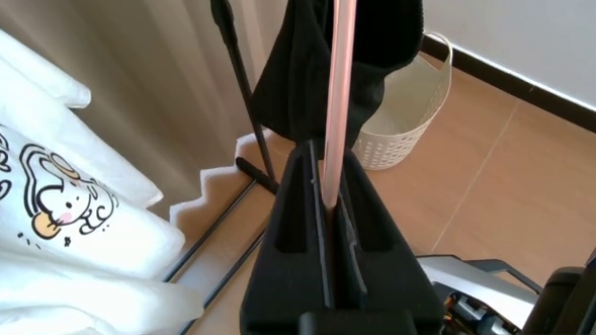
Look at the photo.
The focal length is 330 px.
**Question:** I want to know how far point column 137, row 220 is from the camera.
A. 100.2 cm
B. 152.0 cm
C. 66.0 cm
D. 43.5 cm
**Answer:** C.

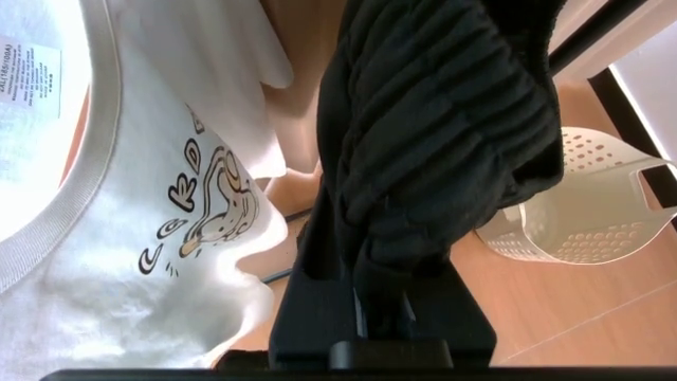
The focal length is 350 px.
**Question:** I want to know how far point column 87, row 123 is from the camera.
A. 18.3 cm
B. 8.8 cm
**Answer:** A.

